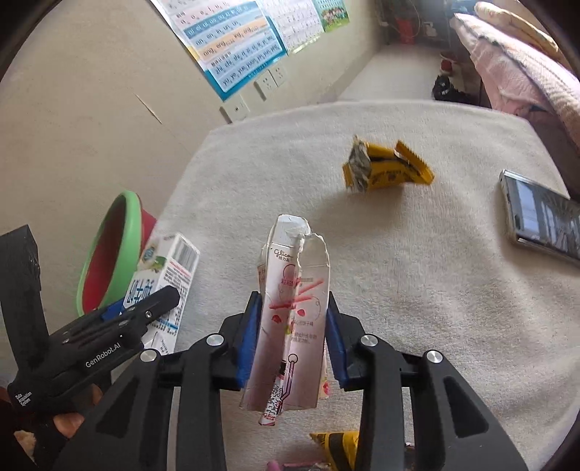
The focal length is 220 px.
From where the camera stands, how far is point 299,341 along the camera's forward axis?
91mm

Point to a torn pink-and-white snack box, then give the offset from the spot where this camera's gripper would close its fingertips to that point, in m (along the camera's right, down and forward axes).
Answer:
(294, 319), offset (0.001, -0.003, -0.034)

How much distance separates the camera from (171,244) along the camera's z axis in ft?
0.60

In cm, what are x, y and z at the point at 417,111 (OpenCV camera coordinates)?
(16.0, -16.7, 20.8)

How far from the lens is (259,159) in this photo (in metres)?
0.26

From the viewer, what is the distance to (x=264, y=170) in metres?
0.25

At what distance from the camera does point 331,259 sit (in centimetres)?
17.1

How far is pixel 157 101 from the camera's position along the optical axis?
413 mm

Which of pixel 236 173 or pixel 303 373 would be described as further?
pixel 236 173

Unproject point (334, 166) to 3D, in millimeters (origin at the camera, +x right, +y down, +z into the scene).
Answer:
(44, -79, 212)

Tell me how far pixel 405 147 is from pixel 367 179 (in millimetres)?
45

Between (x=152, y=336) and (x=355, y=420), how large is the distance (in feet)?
0.52

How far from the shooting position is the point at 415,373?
6.1cm

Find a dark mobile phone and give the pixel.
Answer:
(539, 217)

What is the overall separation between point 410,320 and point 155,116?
65.0cm

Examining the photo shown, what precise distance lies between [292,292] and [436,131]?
23.5 cm

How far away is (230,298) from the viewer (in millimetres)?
188

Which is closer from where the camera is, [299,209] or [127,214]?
[299,209]

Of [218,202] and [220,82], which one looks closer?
[218,202]
